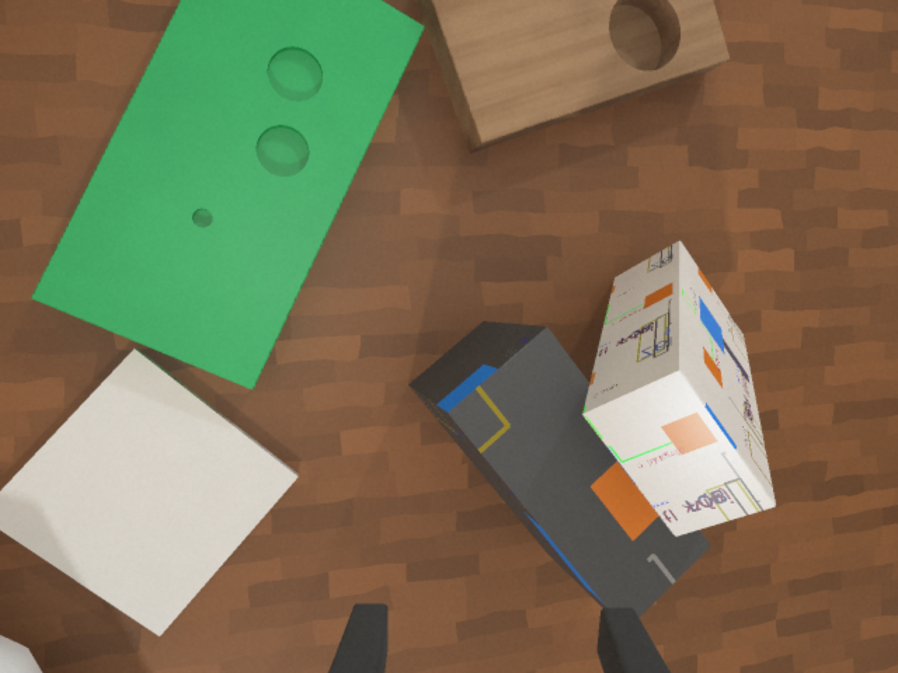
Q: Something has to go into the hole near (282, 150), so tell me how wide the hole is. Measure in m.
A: Roughly 0.021 m
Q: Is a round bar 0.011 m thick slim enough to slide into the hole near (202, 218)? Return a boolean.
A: False
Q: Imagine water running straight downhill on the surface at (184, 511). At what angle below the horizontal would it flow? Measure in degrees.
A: Roughly 0°
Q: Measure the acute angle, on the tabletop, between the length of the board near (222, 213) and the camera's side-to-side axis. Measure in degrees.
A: Roughly 65°
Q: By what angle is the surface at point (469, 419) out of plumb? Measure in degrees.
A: Roughly 90°
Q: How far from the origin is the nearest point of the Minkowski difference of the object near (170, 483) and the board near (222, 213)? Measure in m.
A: Roughly 0.004 m
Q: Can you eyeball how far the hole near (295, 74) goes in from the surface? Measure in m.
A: Roughly 0.003 m
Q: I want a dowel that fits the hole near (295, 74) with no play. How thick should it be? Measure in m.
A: Roughly 0.022 m
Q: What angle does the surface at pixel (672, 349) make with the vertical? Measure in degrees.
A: Roughly 1°
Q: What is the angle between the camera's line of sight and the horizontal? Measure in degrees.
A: Roughly 76°
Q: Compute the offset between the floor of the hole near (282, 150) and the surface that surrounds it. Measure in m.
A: Roughly 0.004 m
